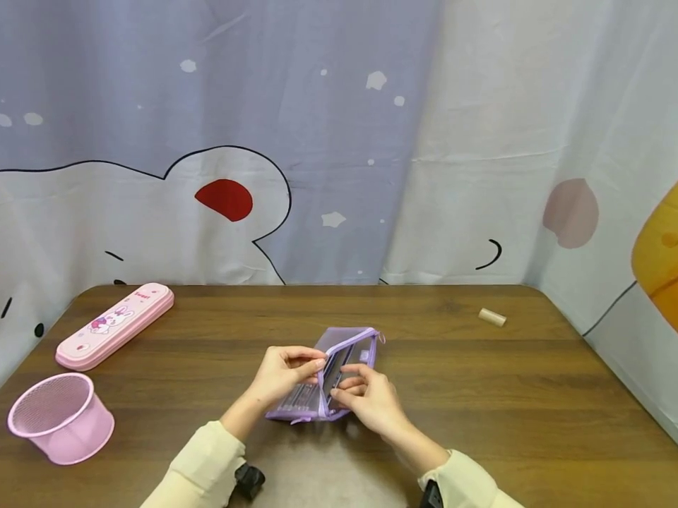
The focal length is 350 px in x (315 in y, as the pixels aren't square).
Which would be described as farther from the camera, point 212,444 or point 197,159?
point 197,159

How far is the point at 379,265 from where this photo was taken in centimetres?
77.1

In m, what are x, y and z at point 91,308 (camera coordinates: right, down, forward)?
(-0.513, 0.126, 0.672)

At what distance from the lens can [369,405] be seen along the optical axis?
16.87 inches

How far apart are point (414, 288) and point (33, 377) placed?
0.753 m

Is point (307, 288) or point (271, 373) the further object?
point (307, 288)

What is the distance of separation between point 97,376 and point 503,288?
2.686 ft

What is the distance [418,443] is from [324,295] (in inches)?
16.46

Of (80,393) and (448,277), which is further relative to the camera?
(448,277)

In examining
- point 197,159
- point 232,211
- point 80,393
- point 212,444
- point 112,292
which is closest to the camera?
point 212,444

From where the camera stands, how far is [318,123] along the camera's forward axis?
561 millimetres

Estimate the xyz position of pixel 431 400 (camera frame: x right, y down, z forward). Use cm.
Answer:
(14.3, 25.4, 55.5)

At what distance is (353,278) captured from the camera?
0.786m

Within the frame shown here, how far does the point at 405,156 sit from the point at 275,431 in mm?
525

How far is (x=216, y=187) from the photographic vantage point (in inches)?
24.08

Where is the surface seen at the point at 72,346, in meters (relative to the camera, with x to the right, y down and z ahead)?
(-0.447, 0.171, 0.541)

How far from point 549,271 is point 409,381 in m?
0.444

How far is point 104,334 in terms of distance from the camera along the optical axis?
567mm

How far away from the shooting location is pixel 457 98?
565 mm

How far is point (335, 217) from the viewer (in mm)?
680

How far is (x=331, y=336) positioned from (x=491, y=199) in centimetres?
41.5

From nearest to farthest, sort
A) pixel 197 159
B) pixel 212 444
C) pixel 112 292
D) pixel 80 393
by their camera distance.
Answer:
pixel 212 444 → pixel 80 393 → pixel 197 159 → pixel 112 292

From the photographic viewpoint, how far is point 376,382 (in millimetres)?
459
